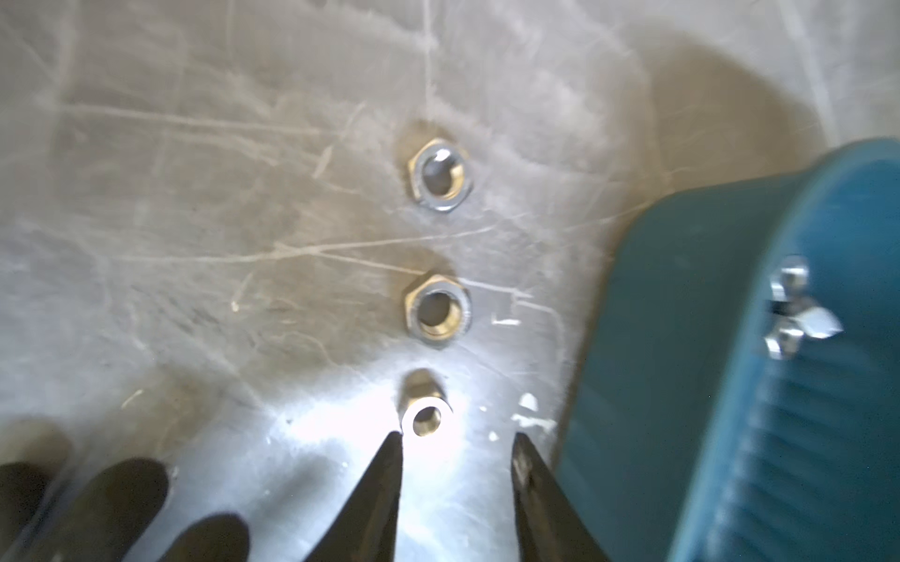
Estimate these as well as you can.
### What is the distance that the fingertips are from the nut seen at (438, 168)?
About 8.9 cm.

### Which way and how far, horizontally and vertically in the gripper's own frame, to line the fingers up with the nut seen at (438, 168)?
Left by 0.5 cm, up by 6.8 cm.

